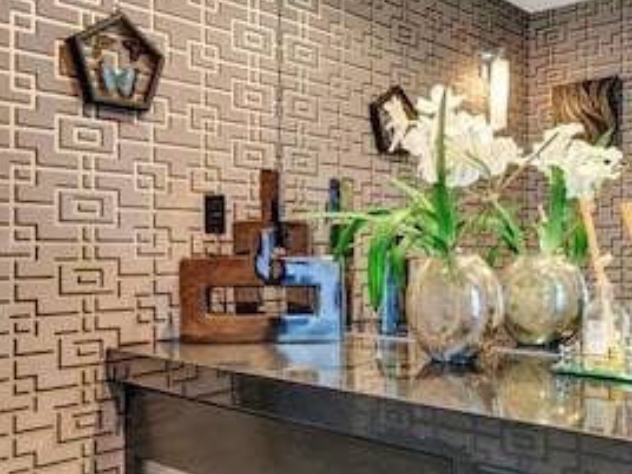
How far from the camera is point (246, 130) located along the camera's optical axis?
7.40 ft

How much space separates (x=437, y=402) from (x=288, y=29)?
1.53 m

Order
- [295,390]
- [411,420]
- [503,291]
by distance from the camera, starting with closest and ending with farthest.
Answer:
[411,420], [295,390], [503,291]

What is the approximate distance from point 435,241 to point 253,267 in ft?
2.23

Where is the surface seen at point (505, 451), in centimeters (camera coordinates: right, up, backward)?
(29, -32, -104)

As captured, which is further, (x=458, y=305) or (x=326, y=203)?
(x=326, y=203)

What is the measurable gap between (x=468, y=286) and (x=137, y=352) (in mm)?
871

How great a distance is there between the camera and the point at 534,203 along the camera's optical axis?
167 centimetres

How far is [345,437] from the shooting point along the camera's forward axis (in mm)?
1313

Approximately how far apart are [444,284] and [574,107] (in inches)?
28.1

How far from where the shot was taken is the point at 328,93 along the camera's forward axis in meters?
2.41

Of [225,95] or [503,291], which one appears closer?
[503,291]

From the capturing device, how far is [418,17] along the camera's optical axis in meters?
2.40

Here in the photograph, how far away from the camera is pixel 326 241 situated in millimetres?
2370

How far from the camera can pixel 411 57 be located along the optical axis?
95.3 inches

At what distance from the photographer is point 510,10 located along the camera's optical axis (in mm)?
2139

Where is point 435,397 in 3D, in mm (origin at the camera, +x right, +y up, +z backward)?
(208, -278, -1213)

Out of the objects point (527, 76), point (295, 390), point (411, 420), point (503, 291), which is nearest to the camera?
point (411, 420)

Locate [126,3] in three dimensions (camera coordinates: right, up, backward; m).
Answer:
(-0.48, 0.60, -2.03)

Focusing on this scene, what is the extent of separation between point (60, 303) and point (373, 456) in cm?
97

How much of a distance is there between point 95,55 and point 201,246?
1.86 feet

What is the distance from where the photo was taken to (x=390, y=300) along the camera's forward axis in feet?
6.98

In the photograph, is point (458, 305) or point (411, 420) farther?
point (458, 305)
